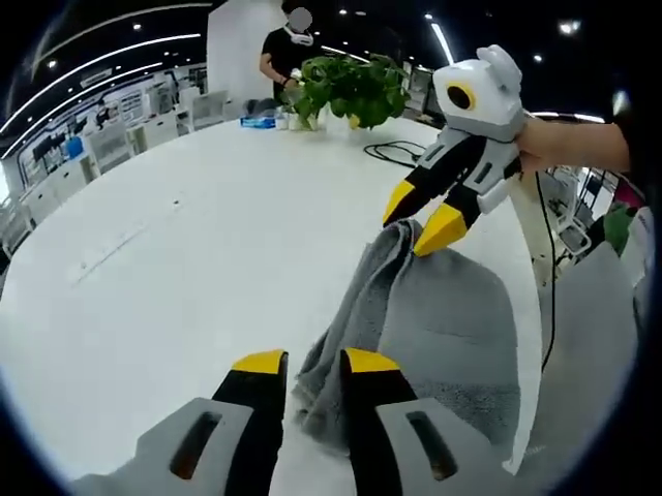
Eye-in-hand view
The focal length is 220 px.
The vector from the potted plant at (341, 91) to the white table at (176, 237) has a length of 20.9 in.
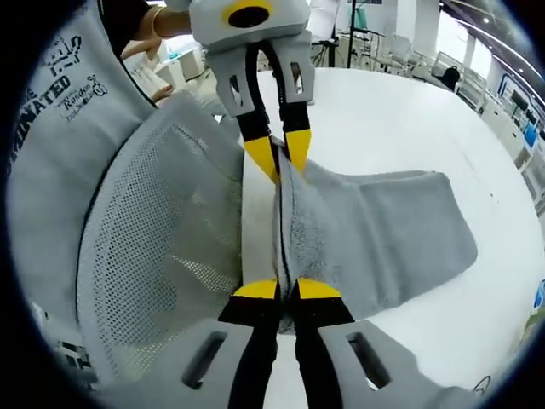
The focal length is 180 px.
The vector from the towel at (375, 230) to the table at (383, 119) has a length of 12.1 in.
